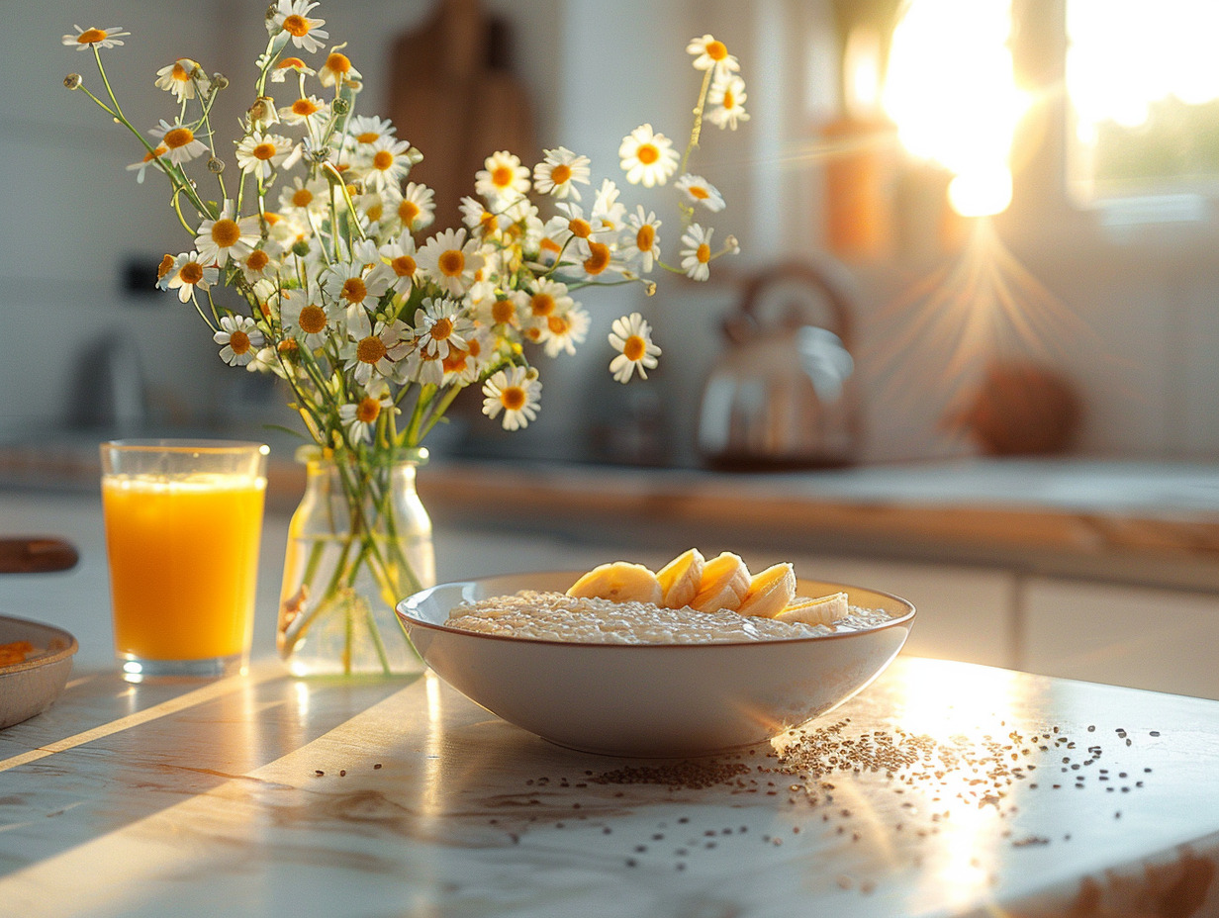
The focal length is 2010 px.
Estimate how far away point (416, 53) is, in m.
2.328
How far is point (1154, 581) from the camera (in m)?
1.423
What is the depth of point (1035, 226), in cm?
210.0
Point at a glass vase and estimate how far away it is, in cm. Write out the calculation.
Location: (353, 565)
Edges: (336, 675), (373, 455)
Span in pixels = √((373 - 336)² + (675 - 455)²) = 223 px
Physical span ≈ 10.6 cm
Distance = focal length × physical span / span in pixels = 2010 × 10.6 / 223 = 95.5 cm
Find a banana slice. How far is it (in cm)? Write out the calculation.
Location: (619, 584)
Edges: (572, 584), (660, 586)
Span in pixels = √((660 - 572)² + (586 - 584)²) = 88 px
Physical span ≈ 3.7 cm
Distance = focal length × physical span / span in pixels = 2010 × 3.7 / 88 = 84.5 cm
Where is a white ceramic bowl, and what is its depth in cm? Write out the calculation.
Location: (650, 675)
Edges: (420, 652), (870, 682)
Span in pixels = √((870 - 420)² + (682 - 652)²) = 451 px
Physical span ≈ 17.6 cm
Distance = focal length × physical span / span in pixels = 2010 × 17.6 / 451 = 78.4 cm
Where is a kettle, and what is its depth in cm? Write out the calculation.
Location: (784, 377)
Edges: (765, 467), (803, 262)
Span in pixels = √((803 - 765)² + (467 - 262)²) = 208 px
Physical span ≈ 19.0 cm
Distance = focal length × physical span / span in pixels = 2010 × 19.0 / 208 = 183.6 cm
